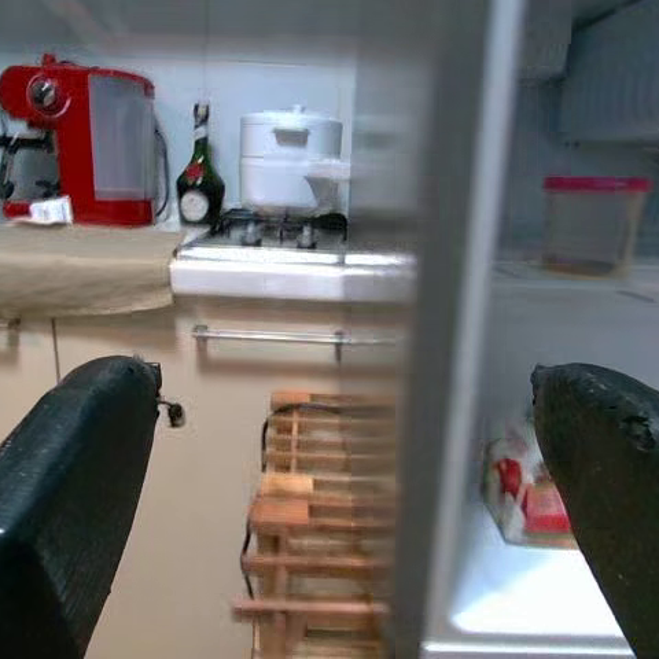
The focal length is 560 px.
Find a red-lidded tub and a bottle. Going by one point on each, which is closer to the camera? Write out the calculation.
Red-lidded tub: at (591, 218), depth ≈ 36.1 cm
Bottle: at (197, 177), depth ≈ 105.0 cm
Depths: 36.1 < 105.0
Closer: red-lidded tub
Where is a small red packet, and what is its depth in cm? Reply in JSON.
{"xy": [522, 492], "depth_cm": 37.5}
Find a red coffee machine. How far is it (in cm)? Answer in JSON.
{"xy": [76, 139], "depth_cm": 93.9}
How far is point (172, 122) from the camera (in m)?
1.115
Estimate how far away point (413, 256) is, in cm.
27.9
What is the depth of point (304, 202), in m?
0.939
